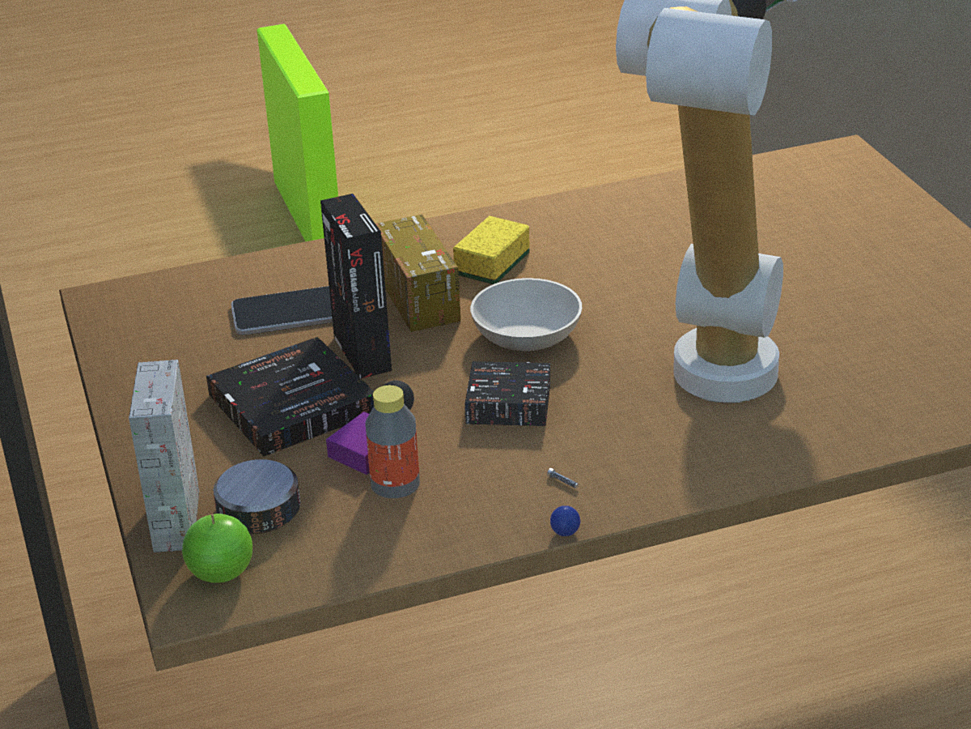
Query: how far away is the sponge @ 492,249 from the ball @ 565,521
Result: ~0.51 m
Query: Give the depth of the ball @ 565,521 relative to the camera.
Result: ~1.67 m
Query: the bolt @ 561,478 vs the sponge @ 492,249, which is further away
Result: the sponge
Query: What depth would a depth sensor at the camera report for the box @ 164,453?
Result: ~1.63 m
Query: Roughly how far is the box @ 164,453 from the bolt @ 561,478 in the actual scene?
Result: ~0.41 m
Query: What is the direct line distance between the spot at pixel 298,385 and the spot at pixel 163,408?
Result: ~0.29 m
